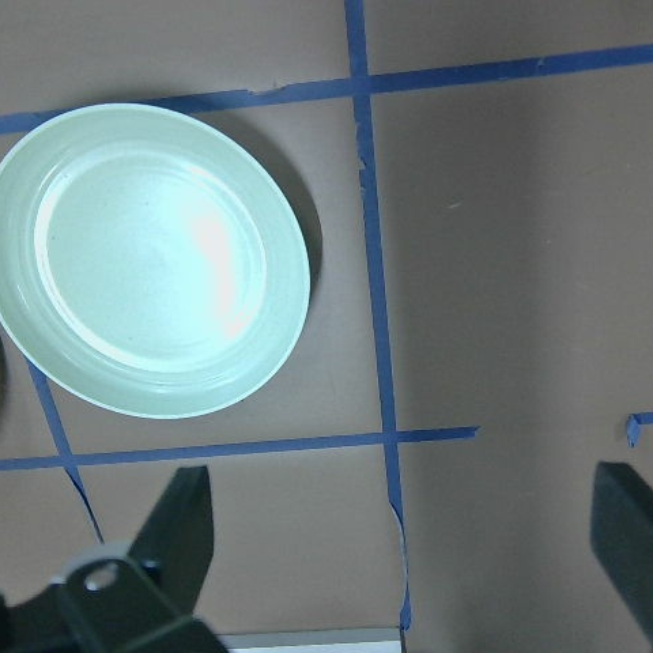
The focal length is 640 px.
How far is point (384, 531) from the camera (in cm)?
48.6
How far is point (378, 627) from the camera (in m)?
0.53
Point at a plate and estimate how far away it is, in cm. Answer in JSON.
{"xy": [143, 255], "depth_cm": 39.1}
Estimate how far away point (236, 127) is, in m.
0.36
